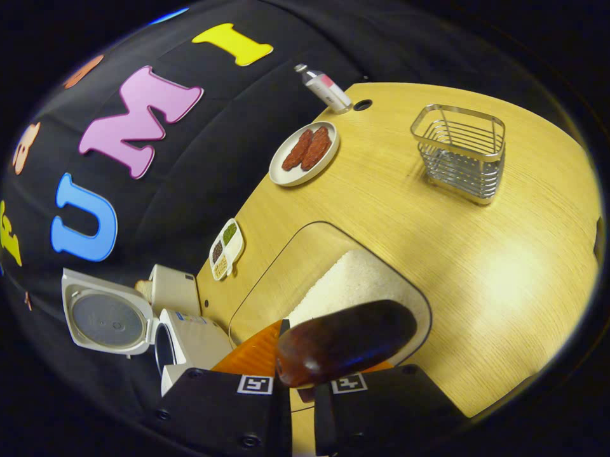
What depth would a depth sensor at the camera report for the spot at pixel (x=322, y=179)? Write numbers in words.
Forty-one centimetres.

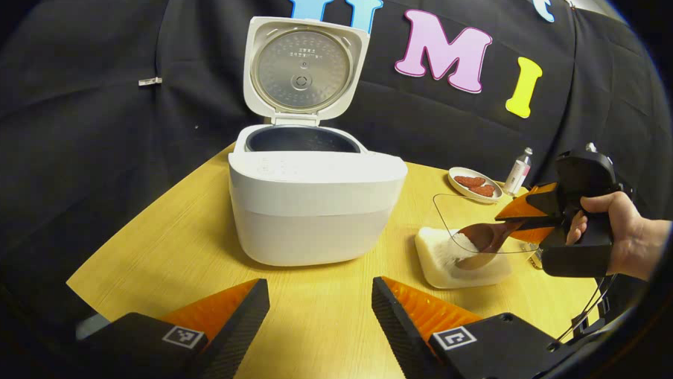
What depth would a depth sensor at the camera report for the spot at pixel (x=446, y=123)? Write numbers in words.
Seventy-seven centimetres.

